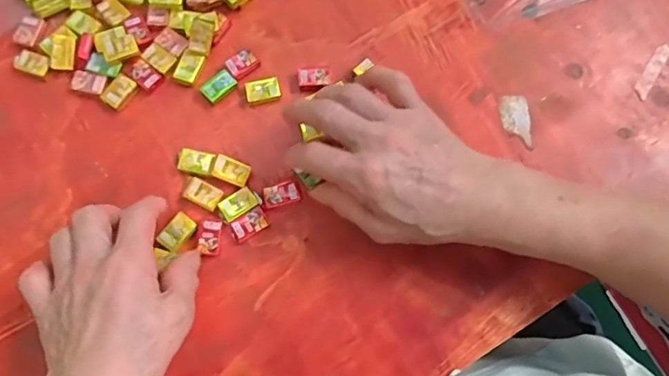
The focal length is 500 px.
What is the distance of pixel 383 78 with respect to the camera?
0.317 meters

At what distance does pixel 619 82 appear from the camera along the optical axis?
39.8 centimetres

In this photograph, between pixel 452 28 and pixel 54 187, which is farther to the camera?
pixel 452 28

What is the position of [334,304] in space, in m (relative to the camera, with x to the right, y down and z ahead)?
(0.000, 0.082, 0.349)

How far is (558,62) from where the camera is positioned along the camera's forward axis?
40.2 cm

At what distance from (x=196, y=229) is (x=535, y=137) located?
266 millimetres

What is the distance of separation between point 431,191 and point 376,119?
0.056 meters

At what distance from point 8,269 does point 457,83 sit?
1.175 ft

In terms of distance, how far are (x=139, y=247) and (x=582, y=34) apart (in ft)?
1.241

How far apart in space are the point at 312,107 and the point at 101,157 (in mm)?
175

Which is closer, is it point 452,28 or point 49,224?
point 49,224

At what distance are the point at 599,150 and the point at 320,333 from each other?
25.4 cm

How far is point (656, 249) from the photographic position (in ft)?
0.936

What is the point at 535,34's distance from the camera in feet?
1.345

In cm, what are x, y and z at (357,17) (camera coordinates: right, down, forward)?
(1.9, -14.1, 41.1)

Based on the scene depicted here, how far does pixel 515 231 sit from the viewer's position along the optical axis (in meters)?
0.293

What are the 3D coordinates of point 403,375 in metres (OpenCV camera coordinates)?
(0.047, 0.127, 0.337)

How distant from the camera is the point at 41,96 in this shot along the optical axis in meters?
0.384

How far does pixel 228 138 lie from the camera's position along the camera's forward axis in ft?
1.248

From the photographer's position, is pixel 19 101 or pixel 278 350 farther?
pixel 19 101

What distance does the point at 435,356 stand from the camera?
34.1 centimetres
